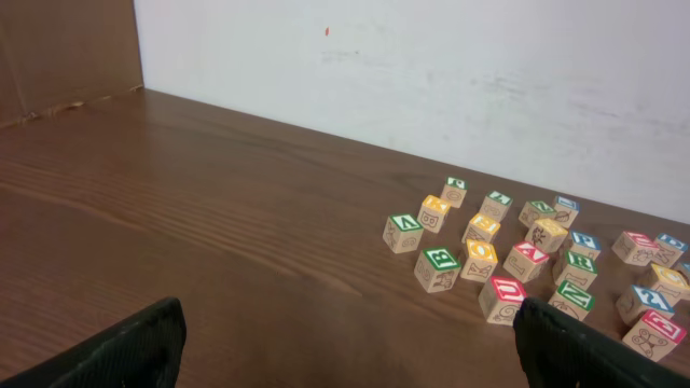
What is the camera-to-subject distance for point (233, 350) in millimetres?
256

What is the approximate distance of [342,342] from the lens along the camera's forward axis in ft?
0.909

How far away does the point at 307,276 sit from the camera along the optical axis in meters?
0.331

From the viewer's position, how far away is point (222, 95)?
65.1 centimetres

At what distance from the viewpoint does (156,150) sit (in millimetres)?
481

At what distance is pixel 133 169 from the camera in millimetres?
433

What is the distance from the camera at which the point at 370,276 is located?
34.5cm

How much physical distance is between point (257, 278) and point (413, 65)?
1.346ft

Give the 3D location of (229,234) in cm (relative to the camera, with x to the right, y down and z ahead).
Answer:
(-12.3, 4.1, 36.2)

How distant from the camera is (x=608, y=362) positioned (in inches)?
2.62

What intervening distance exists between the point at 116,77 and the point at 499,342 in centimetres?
70.5

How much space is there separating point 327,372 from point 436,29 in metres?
0.484

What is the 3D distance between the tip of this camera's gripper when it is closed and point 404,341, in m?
0.217

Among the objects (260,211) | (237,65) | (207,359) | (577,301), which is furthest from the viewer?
(237,65)

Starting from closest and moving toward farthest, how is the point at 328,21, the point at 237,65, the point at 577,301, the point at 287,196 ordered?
the point at 577,301 < the point at 287,196 < the point at 328,21 < the point at 237,65

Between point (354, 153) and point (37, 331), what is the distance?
0.439 m

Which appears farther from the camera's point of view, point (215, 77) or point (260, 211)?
point (215, 77)

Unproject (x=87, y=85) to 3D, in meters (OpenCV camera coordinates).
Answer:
(-0.421, -0.176, 0.561)

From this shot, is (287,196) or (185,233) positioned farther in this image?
(287,196)

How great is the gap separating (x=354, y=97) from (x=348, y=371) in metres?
0.451

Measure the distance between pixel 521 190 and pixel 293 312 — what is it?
17.46 inches

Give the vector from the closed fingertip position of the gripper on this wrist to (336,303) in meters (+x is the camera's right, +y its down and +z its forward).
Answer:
(-0.009, 0.062, 0.214)

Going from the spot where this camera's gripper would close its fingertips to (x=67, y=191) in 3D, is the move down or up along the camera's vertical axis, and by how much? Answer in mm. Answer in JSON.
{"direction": "up", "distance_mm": 37}

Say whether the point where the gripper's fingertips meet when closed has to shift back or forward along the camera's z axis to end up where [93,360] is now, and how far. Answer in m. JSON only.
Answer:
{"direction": "back", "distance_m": 0.029}

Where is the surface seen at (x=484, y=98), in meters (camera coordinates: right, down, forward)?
(0.216, -0.152, 0.551)

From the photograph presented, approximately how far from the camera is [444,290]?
0.345 m
